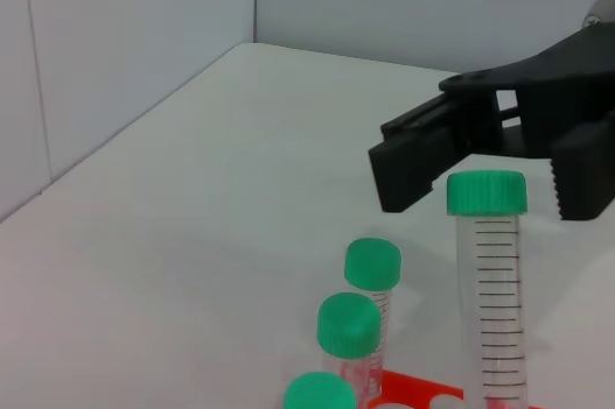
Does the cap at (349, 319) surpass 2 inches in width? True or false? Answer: false
